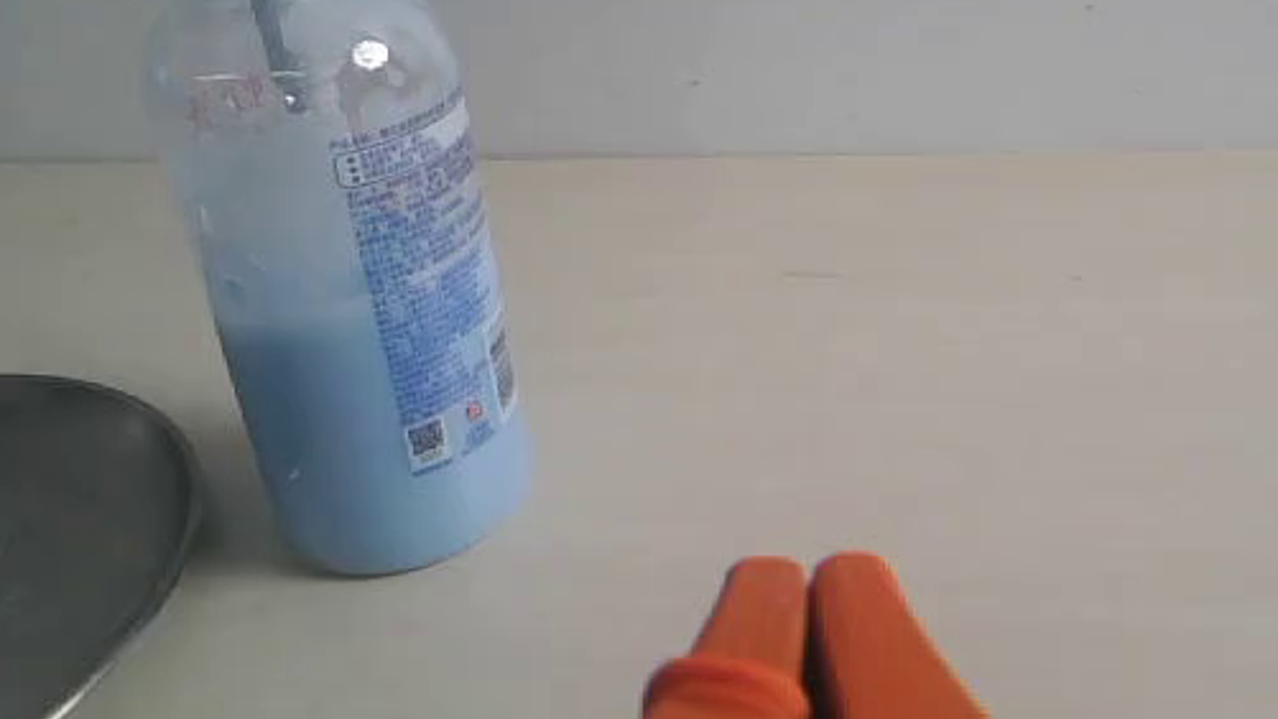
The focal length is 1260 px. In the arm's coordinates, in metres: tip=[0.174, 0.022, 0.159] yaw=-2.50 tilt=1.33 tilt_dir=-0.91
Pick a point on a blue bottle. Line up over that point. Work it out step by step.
Blue bottle: at (363, 302)
Spot straight below the gripper: below the picture
Gap right in the picture ≈ -0.130 m
Gap up in the picture ≈ 0.227 m
Picture right, in the arm's axes = (cos(yaw), sin(yaw)) = (cos(-2.50), sin(-2.50)) = (-0.801, -0.598)
Picture up, in the arm's axes = (-sin(yaw), cos(yaw)) = (0.598, -0.801)
Move = gap right × picture right + gap up × picture up = -0.130 × (-0.801, -0.598) + 0.227 × (0.598, -0.801) = (0.240, -0.104) m
Goal = tip + move = (0.174, 0.022) + (0.240, -0.104) = (0.414, -0.082) m
Length of the move = √(0.240² + (-0.104)²) = 0.262 m
Lined up before moving (within 0.02 m)? 0.262 ≥ 0.02, so no
